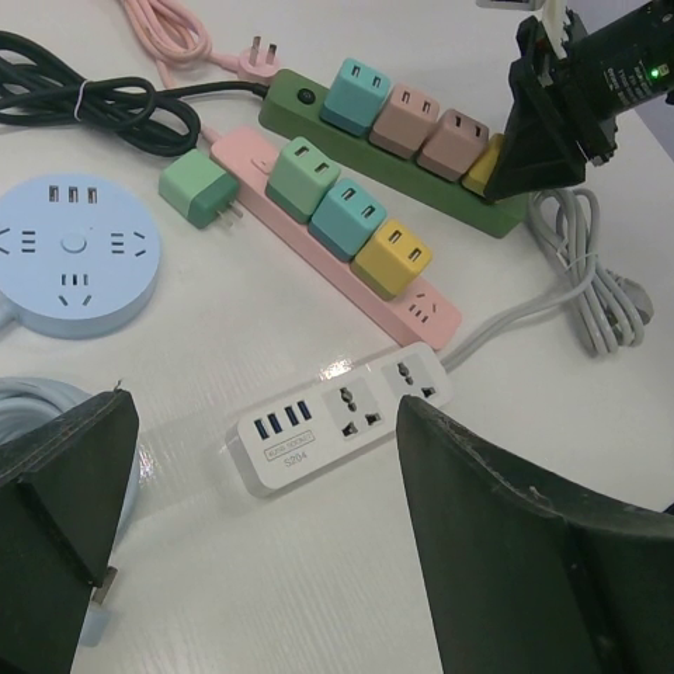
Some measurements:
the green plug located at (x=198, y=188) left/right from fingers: left 6 centimeters
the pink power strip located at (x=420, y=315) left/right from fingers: right 10 centimeters
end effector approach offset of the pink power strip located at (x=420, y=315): 19 centimeters
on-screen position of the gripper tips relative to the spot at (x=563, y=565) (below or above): above
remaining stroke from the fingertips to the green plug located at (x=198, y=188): 25 centimeters
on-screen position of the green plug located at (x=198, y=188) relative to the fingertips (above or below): above
